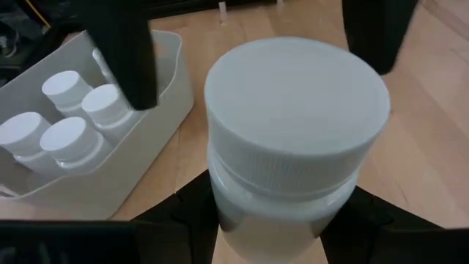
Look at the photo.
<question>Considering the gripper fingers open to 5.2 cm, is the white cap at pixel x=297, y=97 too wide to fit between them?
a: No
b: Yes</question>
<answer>a</answer>
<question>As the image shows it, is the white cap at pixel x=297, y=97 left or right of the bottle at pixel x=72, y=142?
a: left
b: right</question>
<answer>b</answer>
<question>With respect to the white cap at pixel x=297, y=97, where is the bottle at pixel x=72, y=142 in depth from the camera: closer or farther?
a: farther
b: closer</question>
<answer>a</answer>
